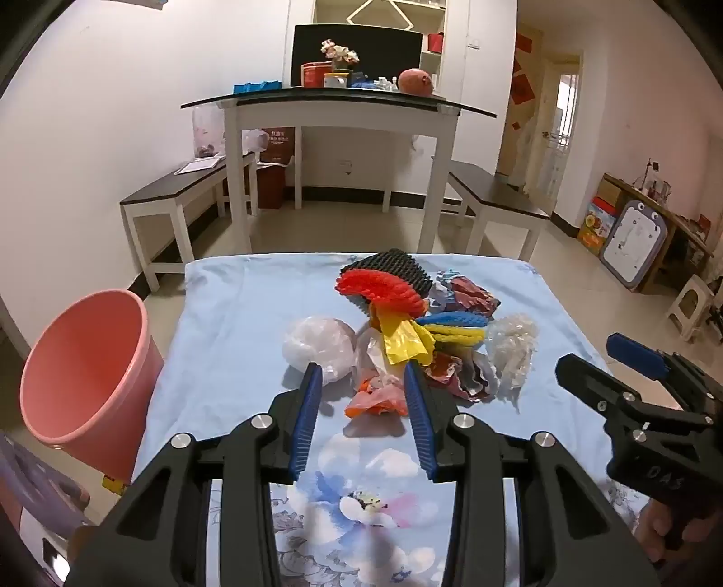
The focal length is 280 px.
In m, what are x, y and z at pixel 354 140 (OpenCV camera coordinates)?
(-0.057, -1.062, 1.662)

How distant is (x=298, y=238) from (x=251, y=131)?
0.728m

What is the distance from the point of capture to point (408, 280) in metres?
0.343

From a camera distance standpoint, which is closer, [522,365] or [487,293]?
[522,365]

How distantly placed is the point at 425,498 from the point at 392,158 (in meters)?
1.931

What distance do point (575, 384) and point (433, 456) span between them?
0.098 meters

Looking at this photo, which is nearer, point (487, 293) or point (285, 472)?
point (285, 472)

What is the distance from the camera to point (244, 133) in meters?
1.314

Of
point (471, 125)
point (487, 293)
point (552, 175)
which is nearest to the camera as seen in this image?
point (487, 293)

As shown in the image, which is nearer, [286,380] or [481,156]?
[286,380]

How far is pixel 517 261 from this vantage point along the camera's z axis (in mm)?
426

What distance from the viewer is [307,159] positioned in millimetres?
1724

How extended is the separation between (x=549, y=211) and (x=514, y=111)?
1286 mm

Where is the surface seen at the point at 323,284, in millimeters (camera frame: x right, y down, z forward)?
(-50, -17, 349)

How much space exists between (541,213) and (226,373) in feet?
3.739

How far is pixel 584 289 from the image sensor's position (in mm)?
1413

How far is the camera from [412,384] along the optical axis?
10.2 centimetres

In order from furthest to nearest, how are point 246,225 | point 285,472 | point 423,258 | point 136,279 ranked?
point 136,279 → point 246,225 → point 423,258 → point 285,472

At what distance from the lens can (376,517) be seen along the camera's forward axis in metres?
0.149

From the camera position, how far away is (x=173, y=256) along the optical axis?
1.200 metres

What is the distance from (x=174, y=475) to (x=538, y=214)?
3.803 ft

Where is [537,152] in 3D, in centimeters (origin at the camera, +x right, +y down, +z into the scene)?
(208.2, -172.8, 248.9)

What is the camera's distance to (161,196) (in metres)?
0.752
